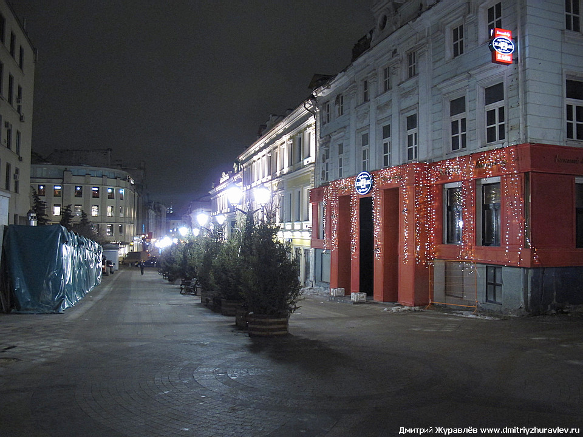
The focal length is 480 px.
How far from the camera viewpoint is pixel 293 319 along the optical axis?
1566 centimetres

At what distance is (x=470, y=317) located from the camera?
15.6 m

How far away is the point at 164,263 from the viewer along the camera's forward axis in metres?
42.5

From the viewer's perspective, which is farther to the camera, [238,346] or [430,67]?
[430,67]

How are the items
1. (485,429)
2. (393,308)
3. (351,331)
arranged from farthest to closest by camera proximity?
1. (393,308)
2. (351,331)
3. (485,429)

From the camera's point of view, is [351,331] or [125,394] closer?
[125,394]

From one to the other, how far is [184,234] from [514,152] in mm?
26067

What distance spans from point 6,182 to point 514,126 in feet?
109

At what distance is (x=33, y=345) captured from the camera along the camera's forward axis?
35.4 ft

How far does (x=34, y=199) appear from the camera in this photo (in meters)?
54.0

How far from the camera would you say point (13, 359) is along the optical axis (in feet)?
30.6

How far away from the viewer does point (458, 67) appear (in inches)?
703

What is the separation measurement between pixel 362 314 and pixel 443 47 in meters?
10.9

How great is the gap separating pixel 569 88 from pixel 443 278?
7.90 metres

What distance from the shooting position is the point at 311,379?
26.2 feet

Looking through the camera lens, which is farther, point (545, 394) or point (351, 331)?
point (351, 331)

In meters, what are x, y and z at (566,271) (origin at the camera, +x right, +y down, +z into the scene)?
(8.67, 1.65, 15.03)

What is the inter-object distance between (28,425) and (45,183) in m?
79.1

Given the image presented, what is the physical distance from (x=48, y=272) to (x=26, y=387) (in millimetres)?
9843

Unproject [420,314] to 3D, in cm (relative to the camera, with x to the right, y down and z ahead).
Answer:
(463, 344, 1714)

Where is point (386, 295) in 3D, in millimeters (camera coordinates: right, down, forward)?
(4266, 3475, 21422)

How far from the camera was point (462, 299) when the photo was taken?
691 inches

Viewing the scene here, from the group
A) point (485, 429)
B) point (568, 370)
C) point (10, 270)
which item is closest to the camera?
point (485, 429)
